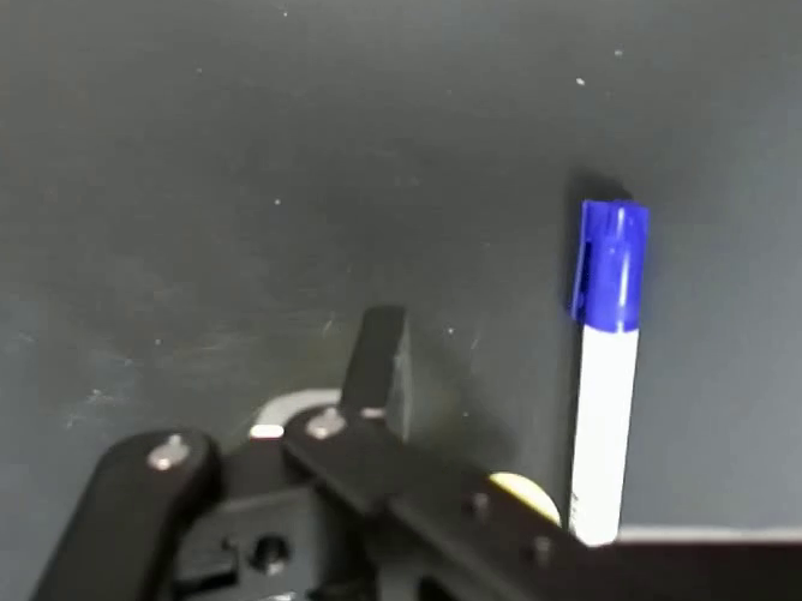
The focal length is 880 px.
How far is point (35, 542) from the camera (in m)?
0.300
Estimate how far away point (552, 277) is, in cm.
26.9
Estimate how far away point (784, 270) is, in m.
0.267
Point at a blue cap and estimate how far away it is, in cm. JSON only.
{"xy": [610, 247], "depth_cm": 25.3}
